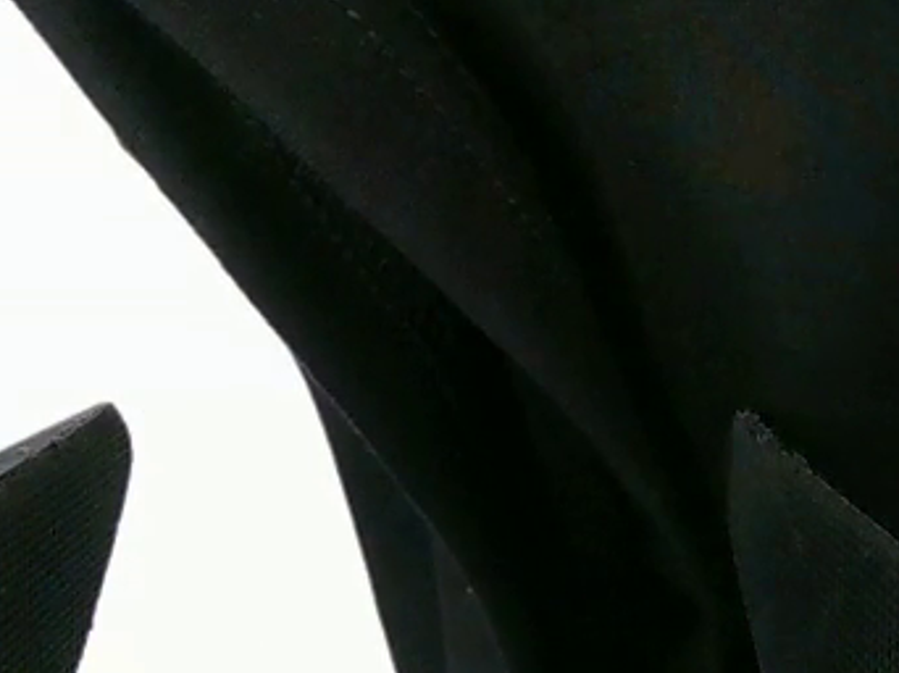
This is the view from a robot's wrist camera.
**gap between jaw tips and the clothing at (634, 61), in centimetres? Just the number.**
5.9

